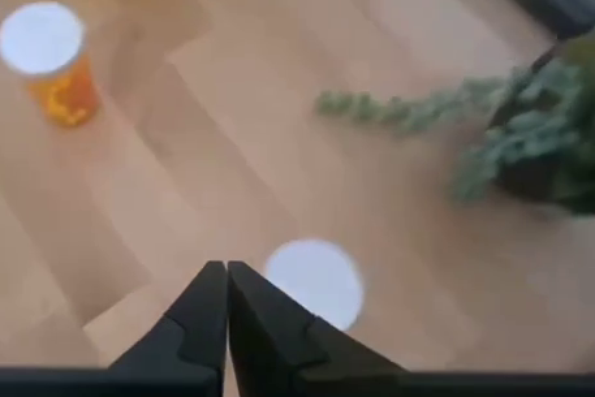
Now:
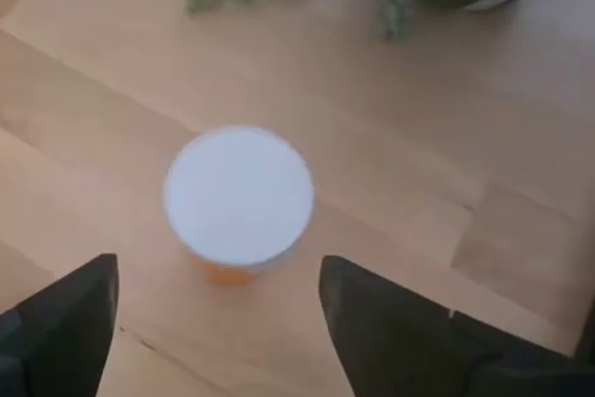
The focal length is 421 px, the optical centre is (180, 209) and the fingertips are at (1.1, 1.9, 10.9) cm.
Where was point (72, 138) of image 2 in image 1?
[192, 173]
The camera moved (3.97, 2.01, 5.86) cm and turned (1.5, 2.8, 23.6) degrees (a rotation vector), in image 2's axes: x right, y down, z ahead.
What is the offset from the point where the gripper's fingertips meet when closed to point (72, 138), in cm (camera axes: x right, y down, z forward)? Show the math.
In image 1: (192, 173)
Lens distortion: small
Corrected for the turn = (192, 173) rotated by (-1.5, -2.8, -23.6) degrees = (159, 186)
Disparity in x = 159 − 72 = 87 px
Pixels from centre = 159 − 180 = -21 px
Depth = (focal length × move right − pixels from centre × move ahead) ÷ disparity = (421 × 3.97 − (-21) × 5.86) ÷ 87 = (1671.37 − (-123.06)) ÷ 87 = 1794.43 ÷ 87 = 20.6 cm
Right of the camera = (x − centre x) × depth ÷ focal length = (72 − 180) × 20.6 ÷ 421 = -5.3 cm
Down from the camera = (y − centre y) × depth ÷ focal length = (138 − 209) × 20.6 ÷ 421 = -3.5 cm
From the fingertips = (right, down, depth) − fingertips = (-5.3, -3.5, 20.6) − (1.1, 1.9, 10.9) = (-6.4, -5.4, 9.7) cm
Is that point where the fingertips would close? no
